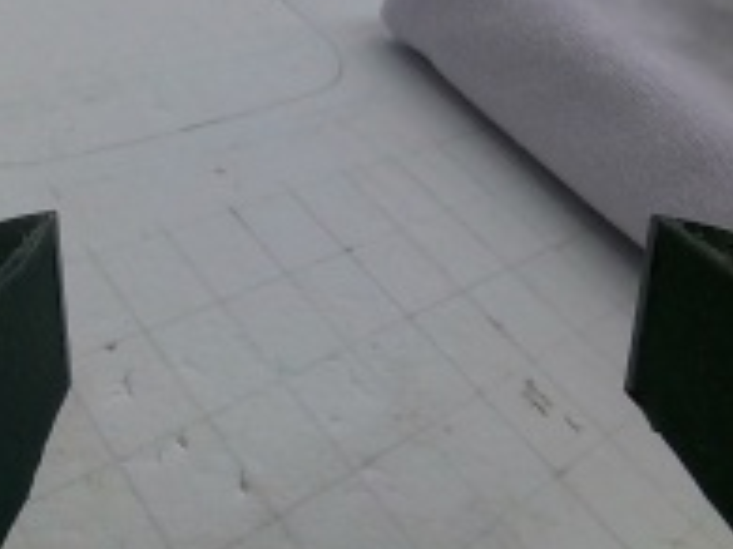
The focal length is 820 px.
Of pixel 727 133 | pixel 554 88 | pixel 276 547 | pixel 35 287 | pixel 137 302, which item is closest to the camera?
pixel 35 287

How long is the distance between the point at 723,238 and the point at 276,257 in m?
0.117

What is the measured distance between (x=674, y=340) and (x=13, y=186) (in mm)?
148

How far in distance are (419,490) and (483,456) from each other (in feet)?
0.061

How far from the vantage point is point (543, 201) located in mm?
249

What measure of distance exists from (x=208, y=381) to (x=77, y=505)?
0.037 metres

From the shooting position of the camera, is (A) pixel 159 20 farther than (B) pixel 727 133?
Yes

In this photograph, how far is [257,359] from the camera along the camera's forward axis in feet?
0.567

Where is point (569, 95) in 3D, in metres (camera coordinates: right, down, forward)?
(0.058, -0.052, 0.241)

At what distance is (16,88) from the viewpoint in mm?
207

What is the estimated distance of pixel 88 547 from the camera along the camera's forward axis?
134 millimetres

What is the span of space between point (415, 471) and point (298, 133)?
107 mm

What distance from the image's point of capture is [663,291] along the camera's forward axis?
0.324 feet

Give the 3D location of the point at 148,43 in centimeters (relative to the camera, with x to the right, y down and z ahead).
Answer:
(-6.7, -7.1, 24.1)

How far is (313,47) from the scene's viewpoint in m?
0.271

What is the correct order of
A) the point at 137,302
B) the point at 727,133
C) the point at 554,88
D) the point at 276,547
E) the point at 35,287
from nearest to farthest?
the point at 35,287 < the point at 276,547 < the point at 137,302 < the point at 727,133 < the point at 554,88

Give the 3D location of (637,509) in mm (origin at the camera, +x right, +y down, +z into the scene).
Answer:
(55, 49, 180)

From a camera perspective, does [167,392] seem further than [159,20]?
No

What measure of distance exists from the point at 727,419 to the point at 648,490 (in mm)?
105

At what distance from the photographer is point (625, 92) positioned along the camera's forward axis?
0.233 meters

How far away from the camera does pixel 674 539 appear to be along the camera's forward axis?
17.8cm

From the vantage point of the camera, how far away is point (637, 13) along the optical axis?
10.74 inches

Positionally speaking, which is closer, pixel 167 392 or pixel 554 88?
pixel 167 392
